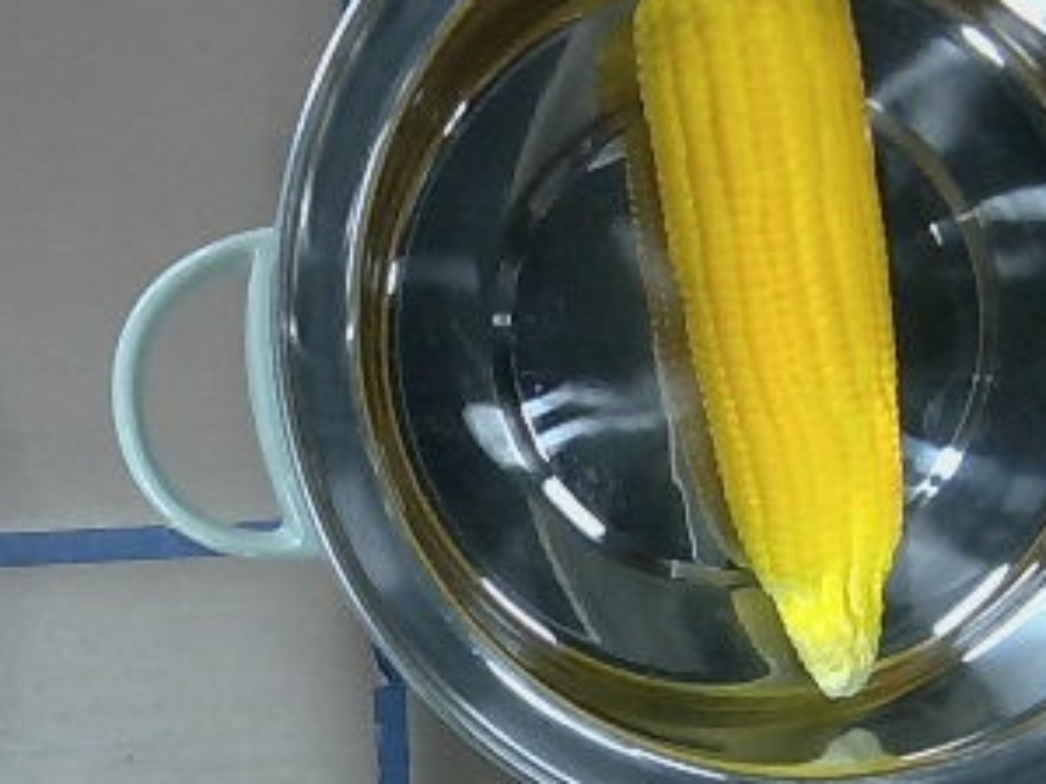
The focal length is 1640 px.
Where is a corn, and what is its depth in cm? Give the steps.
Position in the image: (750, 68)
Opposite edges: (682, 317), (886, 288)
Apparent size = √((886 − 682)² + (317 − 288)²) = 206 px
Actual size ≈ 4.7 cm
Depth = focal length × actual size / apparent size = 1640 × 4.7 / 206 = 37.4 cm
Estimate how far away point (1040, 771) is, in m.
0.35
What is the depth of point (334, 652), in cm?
48.0
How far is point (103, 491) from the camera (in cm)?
47.4
